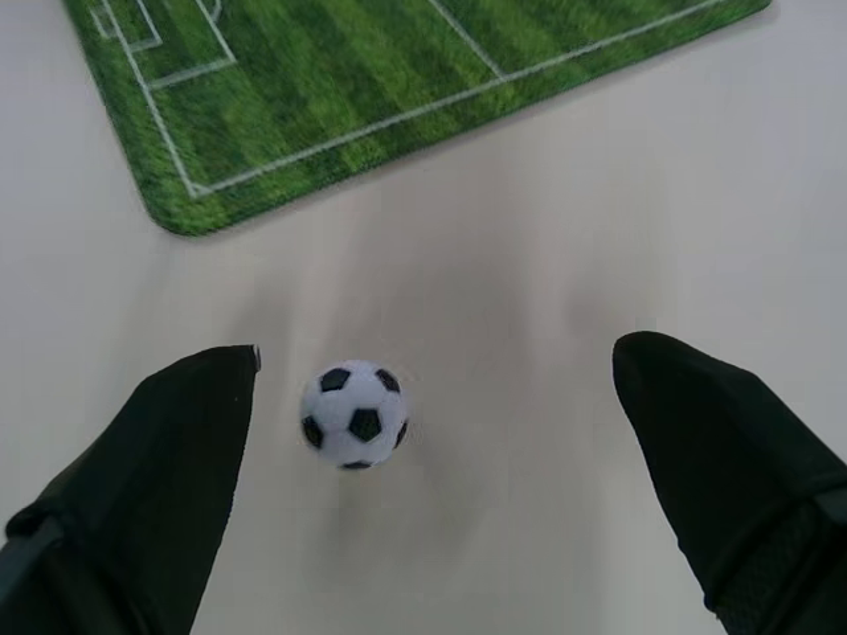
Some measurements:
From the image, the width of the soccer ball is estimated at 0.02 meters.
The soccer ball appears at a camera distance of 0.10 meters.
